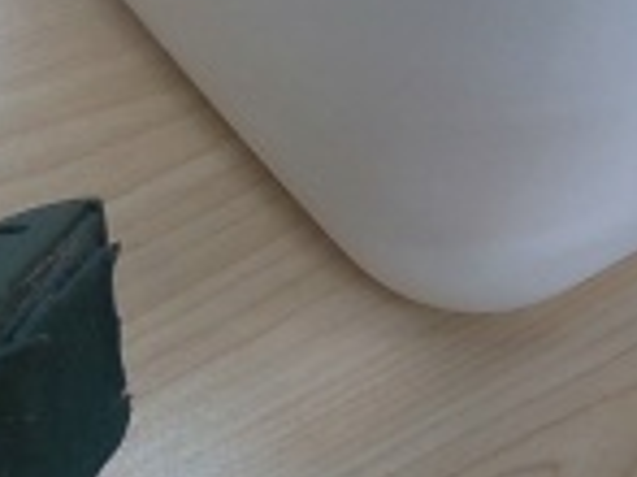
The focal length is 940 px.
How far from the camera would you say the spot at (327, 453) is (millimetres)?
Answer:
168
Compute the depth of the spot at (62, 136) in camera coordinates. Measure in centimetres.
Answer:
20.7
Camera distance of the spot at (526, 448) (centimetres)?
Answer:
17.3
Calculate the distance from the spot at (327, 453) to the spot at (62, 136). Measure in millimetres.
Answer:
91
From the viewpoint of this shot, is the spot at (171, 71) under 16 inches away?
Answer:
yes
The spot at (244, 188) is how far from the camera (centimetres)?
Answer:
20.4
